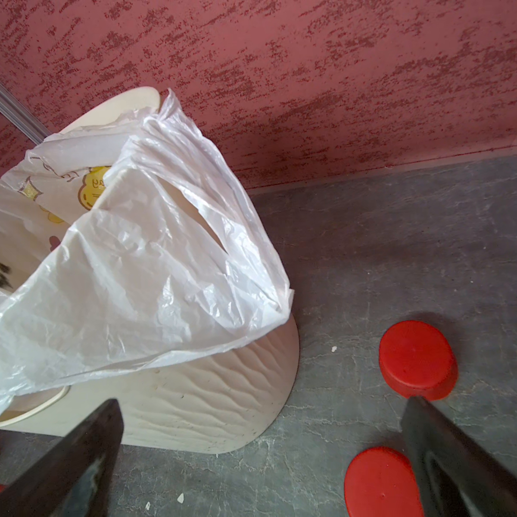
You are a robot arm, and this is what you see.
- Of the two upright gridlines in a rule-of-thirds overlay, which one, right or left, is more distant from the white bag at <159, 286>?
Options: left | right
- right
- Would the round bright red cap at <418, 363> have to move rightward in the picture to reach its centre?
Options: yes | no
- no
